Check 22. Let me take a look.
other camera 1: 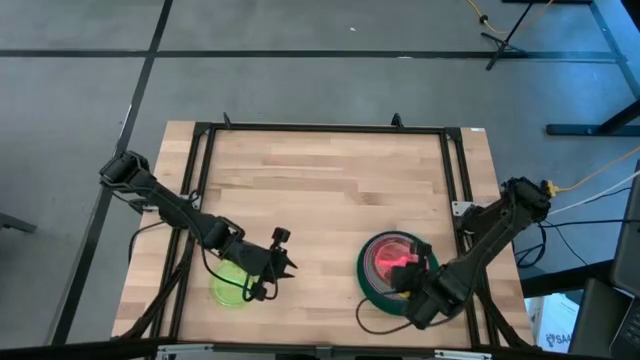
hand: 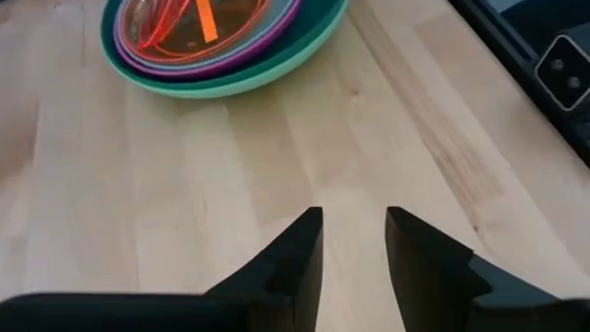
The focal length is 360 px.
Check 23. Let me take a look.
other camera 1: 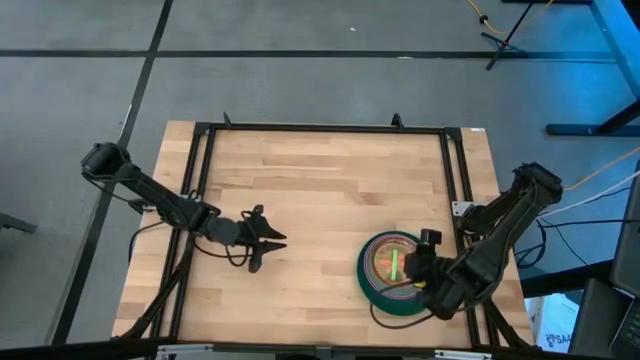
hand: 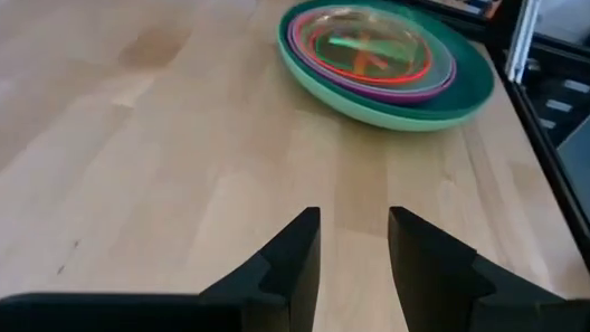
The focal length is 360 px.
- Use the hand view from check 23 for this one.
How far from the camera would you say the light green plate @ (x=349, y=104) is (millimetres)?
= 337
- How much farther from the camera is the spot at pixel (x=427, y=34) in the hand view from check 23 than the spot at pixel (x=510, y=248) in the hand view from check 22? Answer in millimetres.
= 211
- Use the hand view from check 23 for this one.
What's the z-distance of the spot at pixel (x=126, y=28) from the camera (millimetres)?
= 414
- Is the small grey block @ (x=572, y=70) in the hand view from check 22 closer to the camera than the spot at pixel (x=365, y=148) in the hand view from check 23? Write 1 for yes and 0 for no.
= 1
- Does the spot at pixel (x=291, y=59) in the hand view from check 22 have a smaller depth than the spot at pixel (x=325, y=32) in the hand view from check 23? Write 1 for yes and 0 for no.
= 1
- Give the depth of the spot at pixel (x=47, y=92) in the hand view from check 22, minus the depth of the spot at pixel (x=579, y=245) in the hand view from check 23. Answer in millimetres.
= 72
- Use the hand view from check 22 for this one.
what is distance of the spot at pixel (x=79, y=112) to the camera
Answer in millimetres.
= 371
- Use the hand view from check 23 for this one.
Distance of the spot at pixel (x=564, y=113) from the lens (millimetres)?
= 651
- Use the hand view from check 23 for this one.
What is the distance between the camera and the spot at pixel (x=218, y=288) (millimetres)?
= 61
